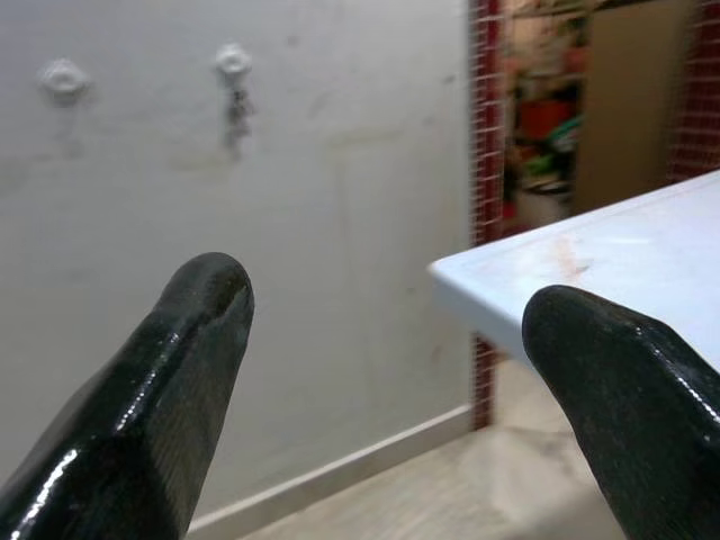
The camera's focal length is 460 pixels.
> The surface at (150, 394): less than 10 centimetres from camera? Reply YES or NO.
YES
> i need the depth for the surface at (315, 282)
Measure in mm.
about 927 millimetres
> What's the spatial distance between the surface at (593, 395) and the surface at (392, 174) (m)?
about 0.886 metres
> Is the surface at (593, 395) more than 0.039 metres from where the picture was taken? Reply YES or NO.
YES
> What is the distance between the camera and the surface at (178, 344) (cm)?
about 6.7 centimetres
